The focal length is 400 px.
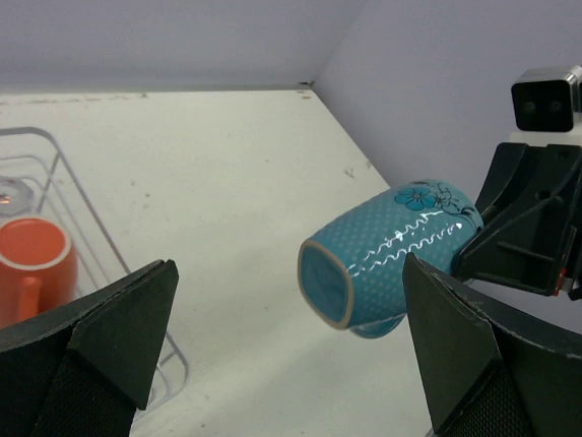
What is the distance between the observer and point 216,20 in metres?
0.71

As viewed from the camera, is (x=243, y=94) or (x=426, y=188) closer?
(x=426, y=188)

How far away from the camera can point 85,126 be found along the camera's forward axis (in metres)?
0.59

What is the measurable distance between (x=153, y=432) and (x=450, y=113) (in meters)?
0.77

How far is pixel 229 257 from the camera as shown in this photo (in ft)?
1.88

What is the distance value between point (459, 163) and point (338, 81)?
1.211 ft

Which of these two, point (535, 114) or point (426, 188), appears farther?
point (535, 114)

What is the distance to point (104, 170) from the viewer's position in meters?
0.56

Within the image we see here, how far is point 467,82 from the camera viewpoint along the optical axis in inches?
30.84

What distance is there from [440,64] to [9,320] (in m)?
0.83

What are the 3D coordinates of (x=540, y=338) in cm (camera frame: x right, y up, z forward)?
(4.6, -2.2, 7.0)

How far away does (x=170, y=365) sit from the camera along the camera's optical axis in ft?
1.48

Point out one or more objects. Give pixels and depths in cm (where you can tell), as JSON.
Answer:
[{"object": "dish rack", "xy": [77, 194], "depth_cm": 52.3}, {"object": "light-blue mug", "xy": [382, 270], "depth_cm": 20.5}, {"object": "orange mug", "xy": [26, 270], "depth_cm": 32.1}, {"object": "clear plastic cup", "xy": [6, 192]}]

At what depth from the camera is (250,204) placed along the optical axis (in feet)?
2.16

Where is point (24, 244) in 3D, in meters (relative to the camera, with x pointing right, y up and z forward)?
(-0.220, -0.021, 0.333)

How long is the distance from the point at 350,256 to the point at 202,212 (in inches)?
16.85

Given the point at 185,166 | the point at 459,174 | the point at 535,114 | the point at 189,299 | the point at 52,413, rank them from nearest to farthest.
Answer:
the point at 52,413 → the point at 535,114 → the point at 189,299 → the point at 185,166 → the point at 459,174

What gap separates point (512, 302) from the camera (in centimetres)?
81.0
